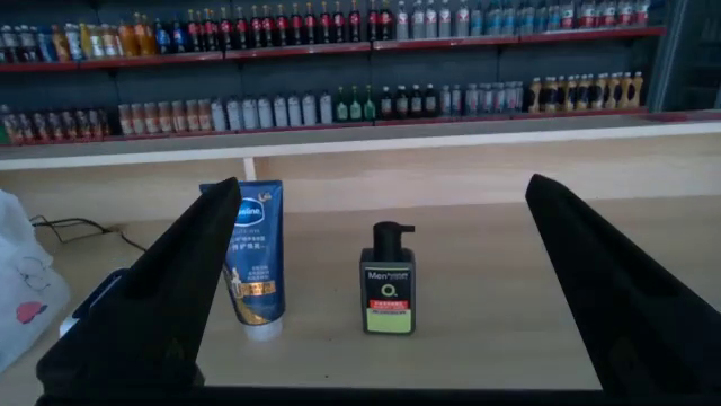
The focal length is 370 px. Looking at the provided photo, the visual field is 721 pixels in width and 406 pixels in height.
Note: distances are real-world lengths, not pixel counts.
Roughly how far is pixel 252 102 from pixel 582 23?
68.80 inches

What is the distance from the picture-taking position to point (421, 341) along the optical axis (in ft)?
1.39

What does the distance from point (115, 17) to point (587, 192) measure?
2.42m

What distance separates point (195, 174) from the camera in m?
0.70

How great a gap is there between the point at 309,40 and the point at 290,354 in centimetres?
182.7

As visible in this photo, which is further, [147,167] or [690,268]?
[147,167]

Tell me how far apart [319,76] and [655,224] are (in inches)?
71.61

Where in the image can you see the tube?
[254,259]

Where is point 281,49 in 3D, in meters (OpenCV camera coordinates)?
(-0.399, -0.789, 1.881)

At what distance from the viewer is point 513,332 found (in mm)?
431

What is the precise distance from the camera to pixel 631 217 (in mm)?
682

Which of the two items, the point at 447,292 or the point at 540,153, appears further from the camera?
the point at 540,153

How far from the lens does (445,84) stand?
210.5cm

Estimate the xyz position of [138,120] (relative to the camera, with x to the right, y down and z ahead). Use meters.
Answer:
(-1.201, -0.452, 1.992)

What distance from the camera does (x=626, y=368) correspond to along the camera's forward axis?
0.255ft

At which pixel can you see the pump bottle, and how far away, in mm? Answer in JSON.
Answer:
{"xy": [388, 281], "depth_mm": 399}

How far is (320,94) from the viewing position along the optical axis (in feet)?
7.05

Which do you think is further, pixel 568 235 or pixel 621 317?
pixel 568 235

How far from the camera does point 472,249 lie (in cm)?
59.4
